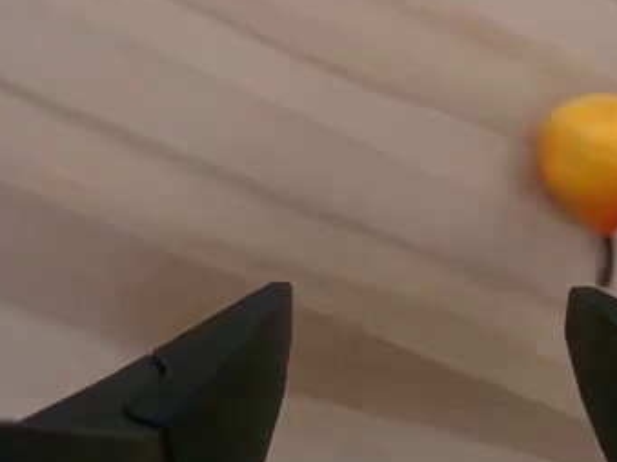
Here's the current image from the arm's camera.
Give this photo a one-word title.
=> Reaching
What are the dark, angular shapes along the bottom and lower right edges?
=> Gripper fingers
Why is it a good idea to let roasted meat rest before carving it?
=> Resting helps the meat hold on to its juices, so less runs out when you cut it.
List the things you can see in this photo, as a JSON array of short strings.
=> ["yellow-orange fruit-like object with a dark stem", "wood-grain surface", "black gripper fingers"]
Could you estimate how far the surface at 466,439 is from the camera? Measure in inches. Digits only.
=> 6.2
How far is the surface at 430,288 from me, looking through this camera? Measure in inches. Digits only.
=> 6.2
